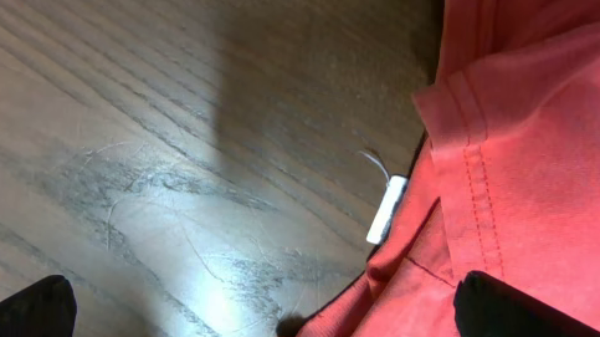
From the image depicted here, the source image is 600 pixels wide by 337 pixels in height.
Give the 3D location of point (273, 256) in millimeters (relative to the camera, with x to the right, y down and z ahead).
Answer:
(-12, 40, 184)

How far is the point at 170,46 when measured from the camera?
0.515 feet

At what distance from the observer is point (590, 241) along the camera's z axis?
159 mm

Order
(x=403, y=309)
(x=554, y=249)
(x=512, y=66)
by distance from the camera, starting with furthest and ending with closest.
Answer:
(x=403, y=309), (x=554, y=249), (x=512, y=66)

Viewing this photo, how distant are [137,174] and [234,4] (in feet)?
0.270

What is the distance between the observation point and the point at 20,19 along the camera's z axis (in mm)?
151

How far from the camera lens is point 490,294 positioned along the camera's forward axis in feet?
0.288

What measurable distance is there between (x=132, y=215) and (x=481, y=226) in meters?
0.144

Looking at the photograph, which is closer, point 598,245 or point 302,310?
point 598,245

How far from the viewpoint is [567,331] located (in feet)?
0.231

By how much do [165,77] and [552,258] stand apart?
0.165m

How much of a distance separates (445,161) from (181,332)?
0.142 metres

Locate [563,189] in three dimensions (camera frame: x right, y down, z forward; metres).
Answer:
(0.093, 0.007, 0.151)

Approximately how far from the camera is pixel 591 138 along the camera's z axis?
14.8cm

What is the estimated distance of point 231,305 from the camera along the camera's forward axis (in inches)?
7.44

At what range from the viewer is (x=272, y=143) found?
17.0 cm

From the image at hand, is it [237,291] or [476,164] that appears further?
[237,291]

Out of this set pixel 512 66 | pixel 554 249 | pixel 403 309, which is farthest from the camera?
pixel 403 309

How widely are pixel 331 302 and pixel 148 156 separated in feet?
0.349

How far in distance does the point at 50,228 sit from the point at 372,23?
16.5 cm

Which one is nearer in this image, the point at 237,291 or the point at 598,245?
the point at 598,245

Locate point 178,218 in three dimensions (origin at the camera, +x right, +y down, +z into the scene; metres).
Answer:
(-0.054, 0.022, 0.176)

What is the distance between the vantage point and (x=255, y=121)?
0.167 m
